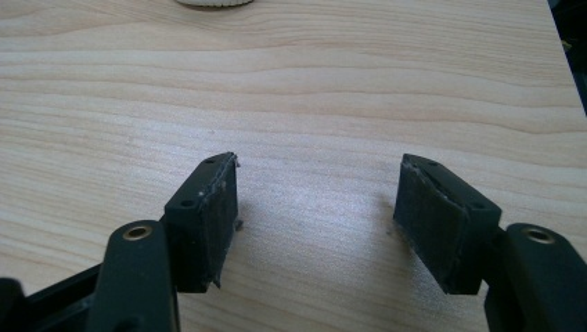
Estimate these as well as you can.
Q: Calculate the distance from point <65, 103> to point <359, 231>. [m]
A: 0.136
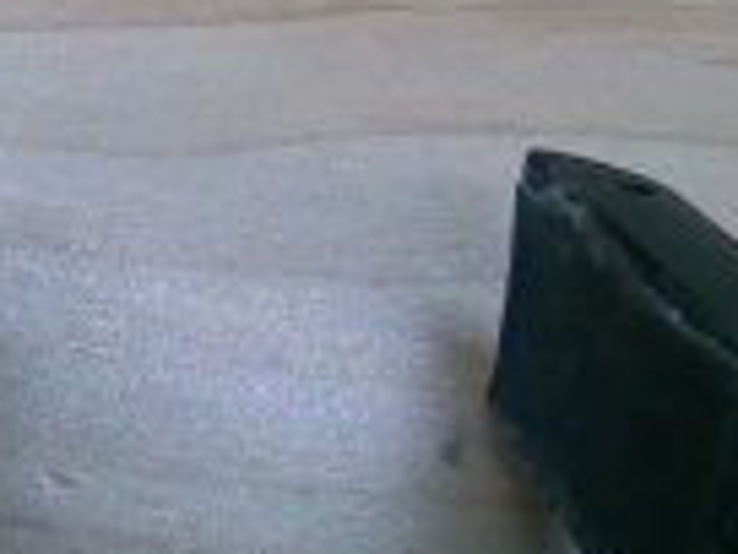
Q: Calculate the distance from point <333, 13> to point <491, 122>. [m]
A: 0.021
